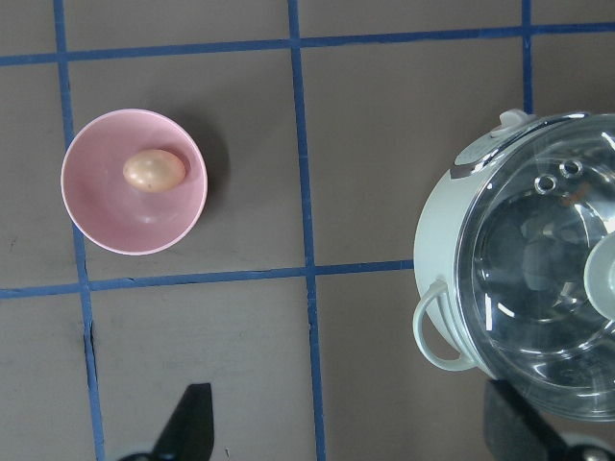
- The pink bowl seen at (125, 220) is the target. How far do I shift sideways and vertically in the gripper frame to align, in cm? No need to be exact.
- It's 20 centimeters left and 4 centimeters up.
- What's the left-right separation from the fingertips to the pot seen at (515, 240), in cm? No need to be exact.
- It comes to 19 centimeters right.
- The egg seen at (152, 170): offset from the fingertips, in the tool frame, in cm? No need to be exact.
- You'd move 16 centimeters left, 9 centimeters up and 28 centimeters forward.
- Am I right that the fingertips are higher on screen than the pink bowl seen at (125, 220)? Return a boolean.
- False.
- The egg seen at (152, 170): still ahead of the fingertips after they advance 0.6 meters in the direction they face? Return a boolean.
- False
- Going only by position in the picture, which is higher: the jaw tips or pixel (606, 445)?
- The jaw tips are higher in the picture.
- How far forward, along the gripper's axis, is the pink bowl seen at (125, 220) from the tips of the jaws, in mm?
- About 298 millimeters along the axis.
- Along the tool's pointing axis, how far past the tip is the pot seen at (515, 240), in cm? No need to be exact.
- Roughly 27 centimeters.
